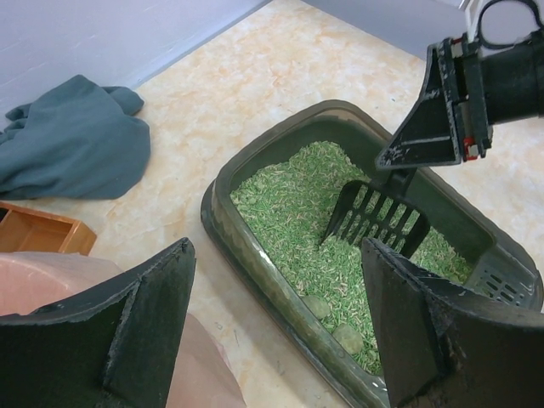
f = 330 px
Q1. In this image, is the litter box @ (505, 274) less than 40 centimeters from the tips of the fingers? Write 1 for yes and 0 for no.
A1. 1

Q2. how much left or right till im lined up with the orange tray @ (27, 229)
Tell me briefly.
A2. 33 centimeters to the left or so.

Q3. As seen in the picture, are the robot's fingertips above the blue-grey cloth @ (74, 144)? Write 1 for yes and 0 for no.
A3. 0.

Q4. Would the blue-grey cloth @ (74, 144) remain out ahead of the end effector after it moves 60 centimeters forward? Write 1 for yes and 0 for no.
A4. 0

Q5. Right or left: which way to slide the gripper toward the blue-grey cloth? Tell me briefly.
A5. Hmm, left.

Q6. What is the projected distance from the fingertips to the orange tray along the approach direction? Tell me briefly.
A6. Still 16 centimeters.

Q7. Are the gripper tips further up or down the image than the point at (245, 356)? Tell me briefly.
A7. The gripper tips are further up in the image.

